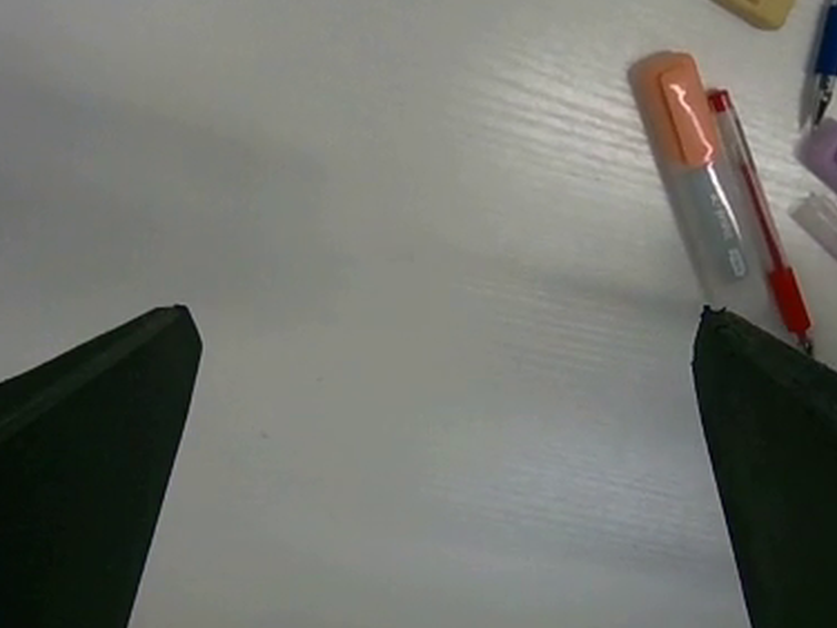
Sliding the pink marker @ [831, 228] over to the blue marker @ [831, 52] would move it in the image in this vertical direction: up.
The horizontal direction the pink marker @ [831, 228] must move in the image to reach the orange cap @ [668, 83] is left.
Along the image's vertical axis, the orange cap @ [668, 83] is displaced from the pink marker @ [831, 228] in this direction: up.
